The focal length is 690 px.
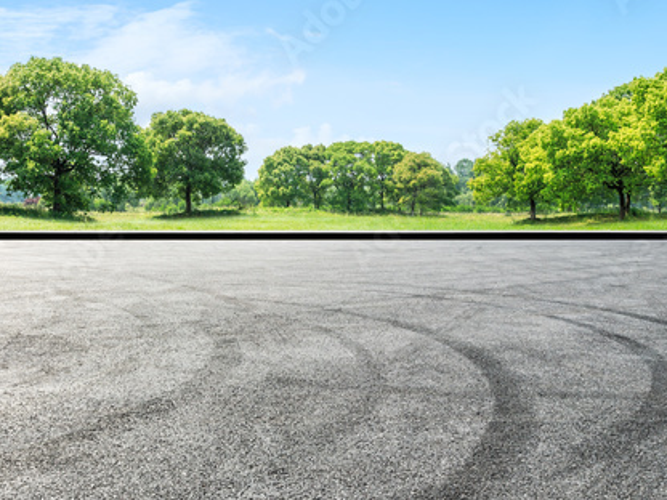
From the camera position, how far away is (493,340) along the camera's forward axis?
24.7ft

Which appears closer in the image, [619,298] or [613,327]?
[613,327]

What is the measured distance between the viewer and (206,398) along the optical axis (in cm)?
520

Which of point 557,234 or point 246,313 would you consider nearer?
point 246,313

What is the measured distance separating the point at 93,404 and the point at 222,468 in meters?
1.57

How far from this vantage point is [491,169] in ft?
204

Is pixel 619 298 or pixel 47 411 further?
pixel 619 298

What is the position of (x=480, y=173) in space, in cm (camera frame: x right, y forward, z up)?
(1278, 6397, 693)

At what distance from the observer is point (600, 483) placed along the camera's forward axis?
12.6 feet

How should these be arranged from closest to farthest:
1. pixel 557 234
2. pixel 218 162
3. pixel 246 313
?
pixel 246 313, pixel 557 234, pixel 218 162

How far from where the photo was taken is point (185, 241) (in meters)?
25.1

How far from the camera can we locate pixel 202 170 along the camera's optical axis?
2446 inches

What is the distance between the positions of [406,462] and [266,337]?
11.9 feet

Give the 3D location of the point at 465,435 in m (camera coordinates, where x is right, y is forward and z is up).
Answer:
(0.81, 4.56, -1.17)

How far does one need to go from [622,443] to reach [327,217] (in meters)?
46.5

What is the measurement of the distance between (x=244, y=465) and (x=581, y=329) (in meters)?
5.52

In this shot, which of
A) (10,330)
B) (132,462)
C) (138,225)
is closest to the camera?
(132,462)

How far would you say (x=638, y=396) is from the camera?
5.58 metres

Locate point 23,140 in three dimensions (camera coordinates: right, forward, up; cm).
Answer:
(-2033, 4301, 715)

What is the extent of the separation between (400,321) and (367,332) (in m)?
0.84

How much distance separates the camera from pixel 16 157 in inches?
1685

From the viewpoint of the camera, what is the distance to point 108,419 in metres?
4.63

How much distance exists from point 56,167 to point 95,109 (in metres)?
5.13
